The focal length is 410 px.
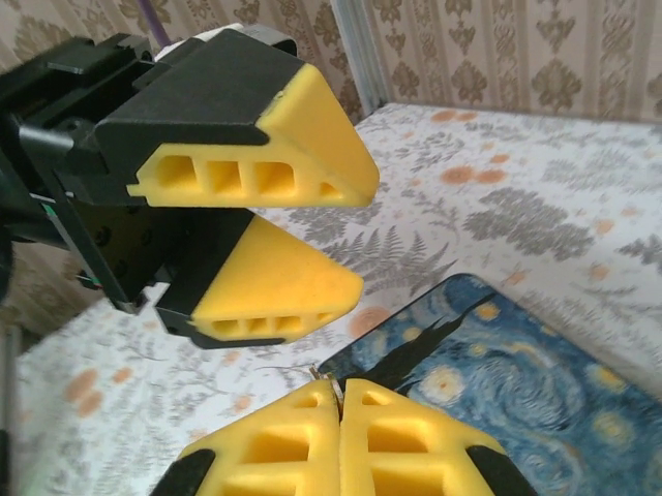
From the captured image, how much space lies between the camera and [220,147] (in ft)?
0.307

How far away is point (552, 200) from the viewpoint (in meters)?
0.408

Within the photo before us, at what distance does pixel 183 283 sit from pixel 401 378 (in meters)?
0.137

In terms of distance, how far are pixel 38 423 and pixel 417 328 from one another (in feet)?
1.363

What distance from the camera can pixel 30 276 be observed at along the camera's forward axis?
1.897 feet

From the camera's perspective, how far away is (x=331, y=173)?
4.01 inches

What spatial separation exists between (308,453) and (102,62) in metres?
0.114

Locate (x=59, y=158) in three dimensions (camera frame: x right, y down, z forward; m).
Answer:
(-0.066, -0.021, 0.096)

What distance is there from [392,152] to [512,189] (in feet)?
0.689

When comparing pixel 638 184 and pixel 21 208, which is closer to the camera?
pixel 21 208

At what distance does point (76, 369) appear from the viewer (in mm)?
462

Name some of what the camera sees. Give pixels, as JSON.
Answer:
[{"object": "key", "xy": [331, 374]}]

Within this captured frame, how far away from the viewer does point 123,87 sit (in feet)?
0.377

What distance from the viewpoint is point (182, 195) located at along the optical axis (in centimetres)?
10.4

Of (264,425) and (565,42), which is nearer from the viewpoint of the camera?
(264,425)

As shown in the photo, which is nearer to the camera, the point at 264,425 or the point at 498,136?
the point at 264,425

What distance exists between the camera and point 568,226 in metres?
0.374

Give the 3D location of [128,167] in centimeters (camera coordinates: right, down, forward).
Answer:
(-4.9, -1.9, 9.6)
